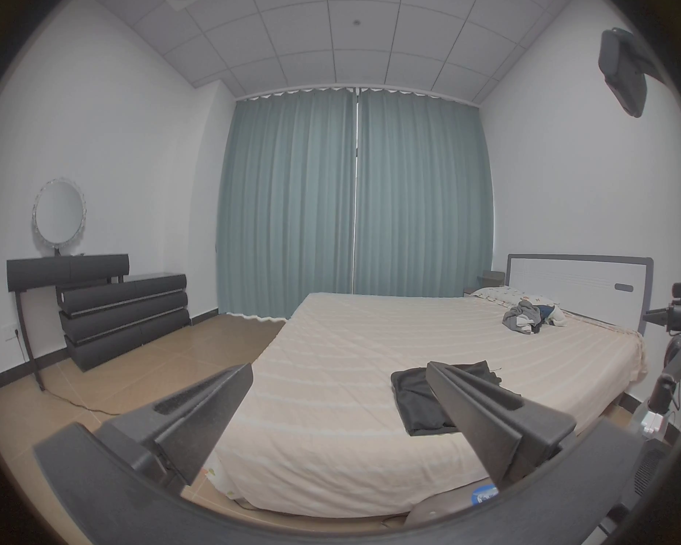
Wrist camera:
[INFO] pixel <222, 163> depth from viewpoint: 1.9 metres.
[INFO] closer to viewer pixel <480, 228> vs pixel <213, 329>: Pixel <213, 329>.
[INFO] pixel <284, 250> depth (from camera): 2.0 metres.
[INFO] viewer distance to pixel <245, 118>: 1.9 metres.
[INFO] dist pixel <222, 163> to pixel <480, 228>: 3.2 metres.
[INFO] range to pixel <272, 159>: 1.9 metres.
